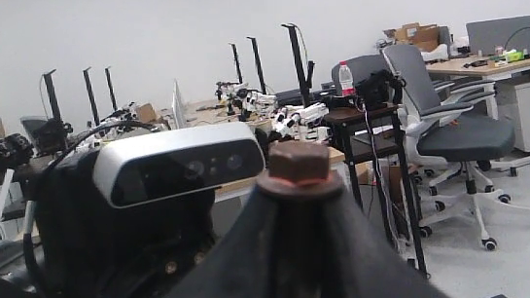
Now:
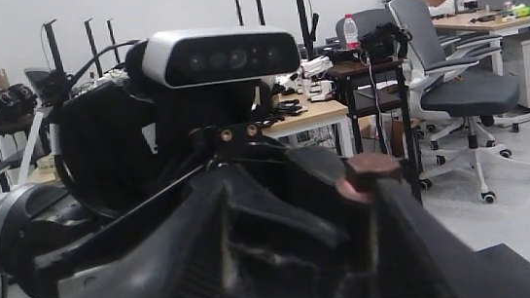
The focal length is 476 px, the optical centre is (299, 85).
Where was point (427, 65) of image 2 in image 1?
[422, 110]
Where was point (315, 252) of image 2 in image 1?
moved
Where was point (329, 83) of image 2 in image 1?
[325, 129]
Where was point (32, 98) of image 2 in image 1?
[28, 148]
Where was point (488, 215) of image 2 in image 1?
[489, 263]
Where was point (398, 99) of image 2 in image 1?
[394, 145]
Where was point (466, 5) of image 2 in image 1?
[459, 50]
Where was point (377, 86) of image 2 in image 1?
[374, 131]
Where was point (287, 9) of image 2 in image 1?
[284, 56]
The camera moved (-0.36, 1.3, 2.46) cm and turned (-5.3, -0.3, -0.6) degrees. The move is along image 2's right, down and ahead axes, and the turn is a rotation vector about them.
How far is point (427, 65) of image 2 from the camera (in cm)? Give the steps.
In image 1: (422, 110)
Lens distortion: small
Without the rotation = (422, 110) rotated by (5.3, 0.3, 0.6) degrees = (425, 67)
Disparity in x = 425 - 427 = -2 px, too small to triangulate
Estimated depth ≈ 254.8 cm
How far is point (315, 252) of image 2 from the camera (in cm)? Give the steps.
In image 1: it moved, so can't triangulate
Estimated depth ≈ 14.7 cm
